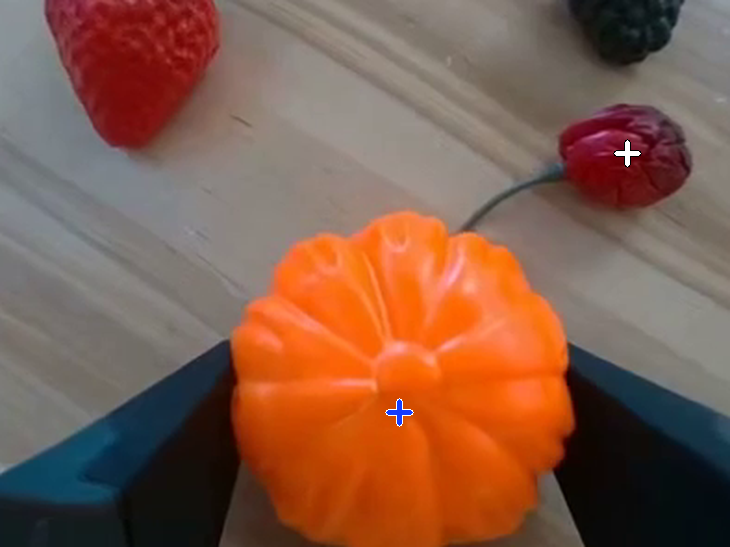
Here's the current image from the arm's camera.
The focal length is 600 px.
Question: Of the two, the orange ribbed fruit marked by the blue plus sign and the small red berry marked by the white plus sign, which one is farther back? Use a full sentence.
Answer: In this photo, of the orange ribbed fruit marked by the blue plus sign and the small red berry marked by the white plus sign, the more distant one is the small red berry.

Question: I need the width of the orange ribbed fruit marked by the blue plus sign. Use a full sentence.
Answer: The estimated width of the orange ribbed fruit marked by the blue plus sign is 50mm.

